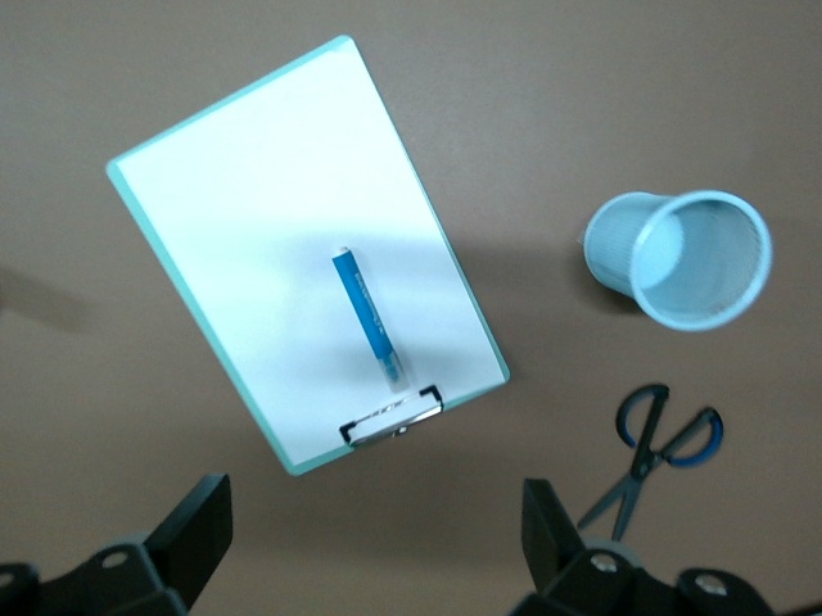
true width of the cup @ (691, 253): 8.7 cm
